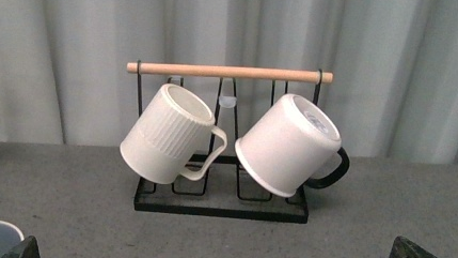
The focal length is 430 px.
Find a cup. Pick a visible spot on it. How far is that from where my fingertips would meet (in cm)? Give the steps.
Where the fingertips would meet: at (205, 247), depth ~ 10.0 cm
Cup: at (174, 125), depth ~ 47.3 cm
Forward = object depth - fingertip depth = 47.3 - 10.0 = 37.3 cm
Right of the fingertips ~ -0.5 cm
Down from the fingertips ~ -5.1 cm
Total distance = sqrt(forward**2 + right**2 + down**2) = sqrt(37.3**2 + (-0.5)**2 + (-5.1)**2) = 37.7 cm
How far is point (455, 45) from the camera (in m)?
0.603
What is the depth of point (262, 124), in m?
0.485
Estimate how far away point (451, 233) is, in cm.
52.3
